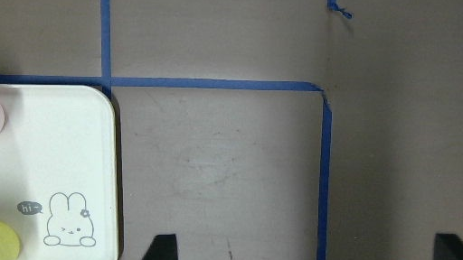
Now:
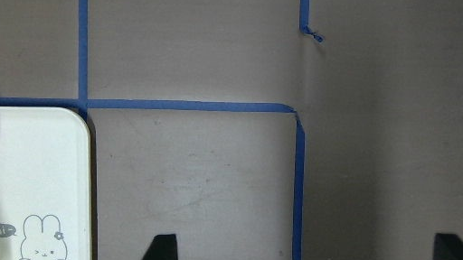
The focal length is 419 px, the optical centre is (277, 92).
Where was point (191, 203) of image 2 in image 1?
[216, 182]
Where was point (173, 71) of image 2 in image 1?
[197, 49]
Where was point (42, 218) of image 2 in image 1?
[67, 195]
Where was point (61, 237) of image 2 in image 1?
[87, 215]
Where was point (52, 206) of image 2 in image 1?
[78, 184]
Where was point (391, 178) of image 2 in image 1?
[418, 157]
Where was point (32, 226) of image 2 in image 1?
[58, 203]
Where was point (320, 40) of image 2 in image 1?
[349, 16]
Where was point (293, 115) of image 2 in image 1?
[320, 93]
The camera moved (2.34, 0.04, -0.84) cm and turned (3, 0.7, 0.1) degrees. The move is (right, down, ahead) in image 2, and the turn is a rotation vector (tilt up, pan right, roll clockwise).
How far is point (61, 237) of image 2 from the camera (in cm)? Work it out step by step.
In image 1: (87, 215)
Lens distortion: small
Corrected for the turn = (87, 215) rotated by (-3, -0.7, -0.1) degrees = (78, 240)
Disparity in x = 78 - 61 = 17 px
Pixels from centre = 78 - 277 = -199 px
Depth = (focal length × move right - pixels from centre × move ahead) / disparity = (419 × 2.34 - (-199) × (-0.84)) / 17 = (980.46 - 167.16) / 17 = 813.3 / 17 = 47.8 cm
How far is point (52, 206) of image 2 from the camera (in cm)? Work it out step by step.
In image 1: (78, 184)
Lens distortion: small
Corrected for the turn = (78, 184) rotated by (-3, -0.7, -0.1) degrees = (69, 208)
Disparity in x = 69 - 52 = 17 px
Pixels from centre = 69 - 277 = -208 px
Depth = (focal length × move right - pixels from centre × move ahead) / disparity = (419 × 2.34 - (-208) × (-0.84)) / 17 = (980.46 - 174.72) / 17 = 805.74 / 17 = 47.4 cm
